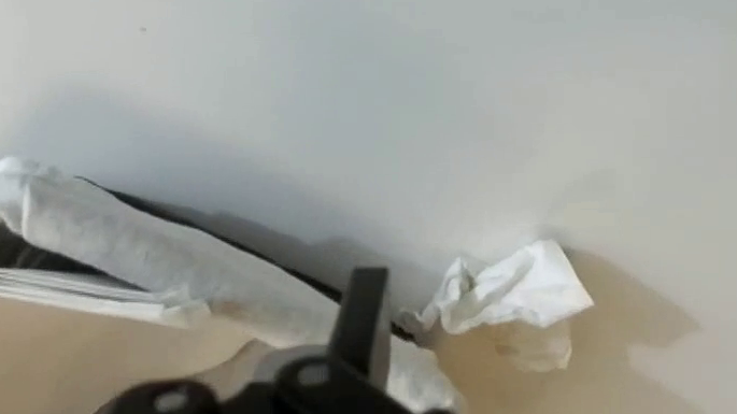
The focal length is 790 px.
### does point column 391, row 58 exceed 9in in distance from the camera
True or false?
True.

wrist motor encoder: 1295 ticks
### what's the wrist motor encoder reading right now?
1295 ticks

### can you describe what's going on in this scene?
a black gripper reaches in from the bottom of the view over a pale, smooth surface. there's a crumpled piece of white tissue-like material on the right, and a long white papery bundle with dark parts on the left. soft shadows fall across the surface.

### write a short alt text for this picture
a black gripper near crumpled white tissue and a long white papery bundle on a pale surface.

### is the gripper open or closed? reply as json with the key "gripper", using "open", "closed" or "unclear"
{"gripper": "unclear"}

